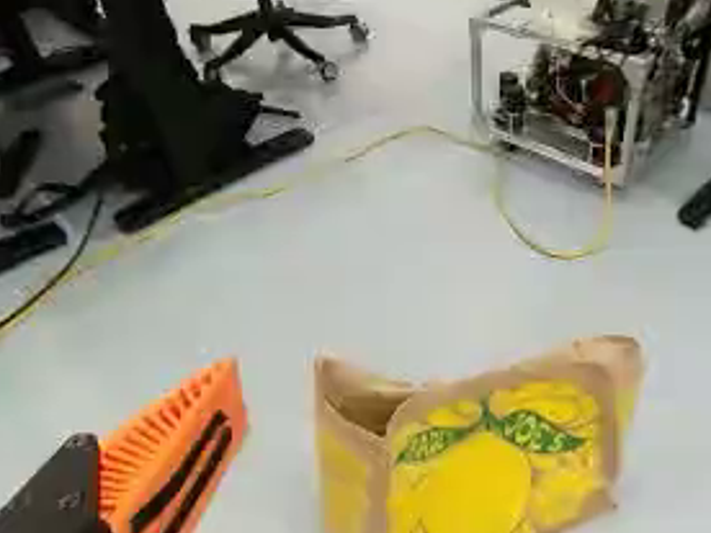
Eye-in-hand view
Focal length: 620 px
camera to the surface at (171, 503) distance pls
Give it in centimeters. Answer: The depth is 15.1 centimeters.
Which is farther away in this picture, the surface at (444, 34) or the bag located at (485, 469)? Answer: I'd go with the surface at (444, 34).
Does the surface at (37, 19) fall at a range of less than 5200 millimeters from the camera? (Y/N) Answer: Y
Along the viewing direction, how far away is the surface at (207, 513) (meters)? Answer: Approximately 1.106 meters.
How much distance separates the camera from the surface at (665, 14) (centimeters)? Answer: About 133.9 centimeters.
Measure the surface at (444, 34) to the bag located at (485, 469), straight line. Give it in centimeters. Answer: Just about 203.4 centimeters.
